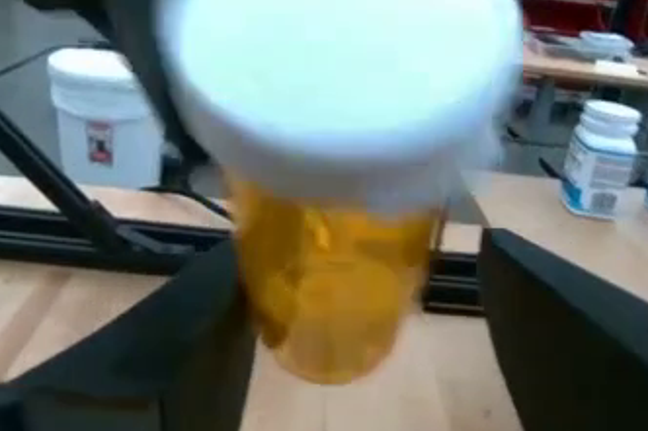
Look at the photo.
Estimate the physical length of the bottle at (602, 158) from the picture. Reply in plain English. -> Around 3.3 inches, longest side.
